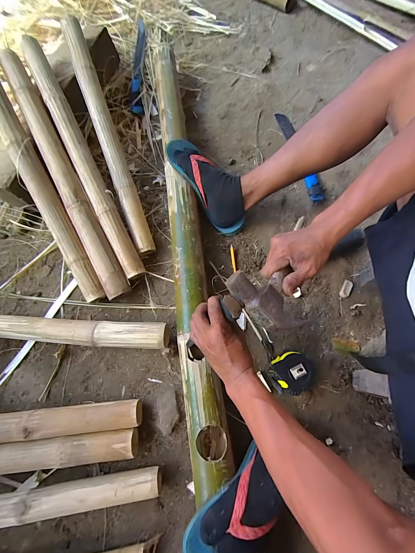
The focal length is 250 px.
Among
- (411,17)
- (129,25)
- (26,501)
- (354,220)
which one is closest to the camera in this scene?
(354,220)

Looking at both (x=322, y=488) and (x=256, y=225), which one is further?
(x=256, y=225)

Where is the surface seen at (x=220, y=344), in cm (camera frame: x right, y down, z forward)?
(2.0, 10.4, 37.4)

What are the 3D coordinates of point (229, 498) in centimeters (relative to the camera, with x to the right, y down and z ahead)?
(3.3, 33.4, 37.1)

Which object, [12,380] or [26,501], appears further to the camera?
[12,380]

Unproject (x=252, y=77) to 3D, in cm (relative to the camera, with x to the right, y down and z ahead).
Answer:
(16.1, -71.4, 88.6)

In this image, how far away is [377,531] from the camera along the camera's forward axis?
204 millimetres

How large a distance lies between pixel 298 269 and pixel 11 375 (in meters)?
0.641

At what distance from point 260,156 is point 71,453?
2.871ft

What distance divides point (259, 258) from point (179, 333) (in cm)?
27.4

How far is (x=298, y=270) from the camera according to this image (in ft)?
1.191

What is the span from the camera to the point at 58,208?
0.566 m

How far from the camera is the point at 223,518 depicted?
0.353 m

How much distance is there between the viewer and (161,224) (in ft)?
2.144

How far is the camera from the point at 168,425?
1.548 ft

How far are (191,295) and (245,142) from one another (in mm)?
569

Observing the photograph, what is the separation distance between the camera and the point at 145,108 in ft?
2.634

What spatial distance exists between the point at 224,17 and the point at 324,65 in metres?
0.489

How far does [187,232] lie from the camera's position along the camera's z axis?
1.819 feet

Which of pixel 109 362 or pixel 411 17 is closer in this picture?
pixel 109 362

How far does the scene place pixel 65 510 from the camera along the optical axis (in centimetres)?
42.5

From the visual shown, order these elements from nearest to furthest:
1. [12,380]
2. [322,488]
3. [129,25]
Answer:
[322,488], [12,380], [129,25]

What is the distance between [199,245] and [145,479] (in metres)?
0.454
